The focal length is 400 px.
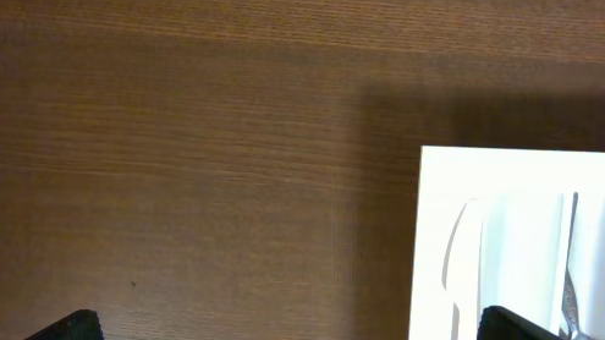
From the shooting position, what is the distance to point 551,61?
29.3cm

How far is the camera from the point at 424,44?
29.4 centimetres

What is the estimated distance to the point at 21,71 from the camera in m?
0.30

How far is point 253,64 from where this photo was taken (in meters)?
0.30

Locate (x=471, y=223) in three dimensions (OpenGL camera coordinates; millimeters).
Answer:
(127, -40, -299)

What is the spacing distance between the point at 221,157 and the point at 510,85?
218mm

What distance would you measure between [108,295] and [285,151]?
0.18m

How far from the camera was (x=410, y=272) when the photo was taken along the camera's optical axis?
30.1cm

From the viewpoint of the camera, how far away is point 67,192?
0.30 metres

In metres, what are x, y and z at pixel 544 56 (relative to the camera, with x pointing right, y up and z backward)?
(0.175, 0.082, -0.293)

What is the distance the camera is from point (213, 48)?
0.970 feet

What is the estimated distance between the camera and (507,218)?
29.1 centimetres

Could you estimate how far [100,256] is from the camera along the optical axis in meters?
0.30

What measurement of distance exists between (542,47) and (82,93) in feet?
1.12

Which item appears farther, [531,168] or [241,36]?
[241,36]

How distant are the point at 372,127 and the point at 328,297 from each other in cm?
13.4

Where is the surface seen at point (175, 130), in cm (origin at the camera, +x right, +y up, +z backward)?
(-9.6, 3.0, -29.9)

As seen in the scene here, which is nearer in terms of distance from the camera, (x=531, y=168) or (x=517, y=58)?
(x=531, y=168)

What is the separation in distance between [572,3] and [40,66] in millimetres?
393

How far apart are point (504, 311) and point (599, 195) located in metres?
0.27

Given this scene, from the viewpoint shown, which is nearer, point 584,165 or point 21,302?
point 584,165
